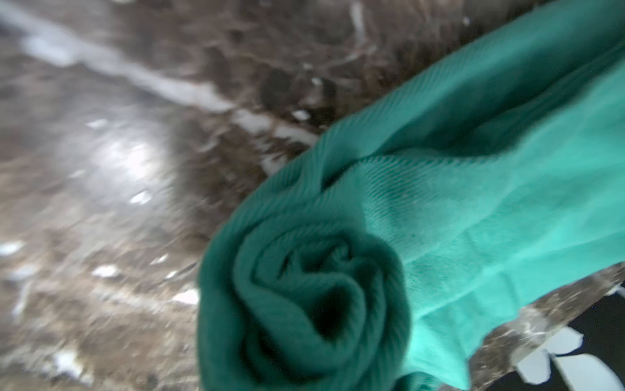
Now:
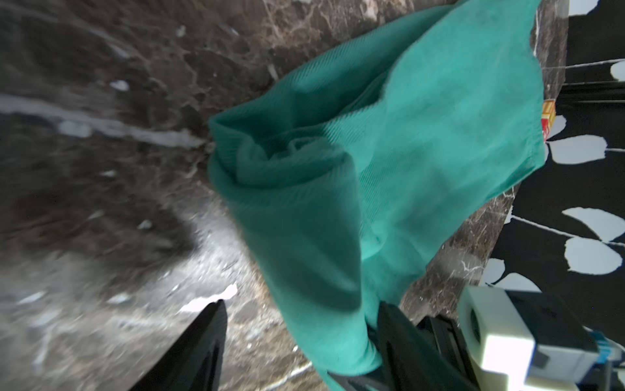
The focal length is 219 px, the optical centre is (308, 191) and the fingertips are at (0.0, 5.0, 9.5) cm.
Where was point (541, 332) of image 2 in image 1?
out of view
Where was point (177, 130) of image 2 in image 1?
[197, 81]
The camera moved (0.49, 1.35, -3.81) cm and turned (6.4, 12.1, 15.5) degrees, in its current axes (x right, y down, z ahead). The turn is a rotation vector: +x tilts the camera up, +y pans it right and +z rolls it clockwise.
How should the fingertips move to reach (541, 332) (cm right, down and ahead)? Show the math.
Same point in image 1: out of view, so can't triangulate
Depth by eye: about 9.9 cm
Right of the camera: about 10.6 cm
Down from the camera: about 6.0 cm
Offset = (right, down, depth) - fingertips = (10.6, 6.0, 9.9) - (0.0, 5.0, 9.5) = (10.6, 1.0, 0.4) cm
Would the fingertips close on that exact spot? no
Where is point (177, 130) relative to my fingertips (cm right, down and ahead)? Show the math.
Same point in image 1: (197, 81)
Lens distortion: small
Corrected for the turn = (197, 81) rotated by (-6.4, -12.1, -15.5) degrees = (111, 139)
Parallax in x = 111 - 177 = -66 px
Pixels from centre = 111 - 308 = -197 px
Depth = (focal length * move right - pixels from centre * move ahead) / parallax = (219 * 0.49 - (-197) * (-3.81)) / (-66) = (107.31 - 750.57) / (-66) = -643.26 / (-66) = 9.7 cm
Right of the camera: about -5.8 cm
Down from the camera: about -2.5 cm
Offset = (right, down, depth) - fingertips = (-5.8, -2.5, 9.7) - (0.0, 5.0, 9.5) = (-5.8, -7.5, 0.2) cm
Would the fingertips close on that exact spot? no
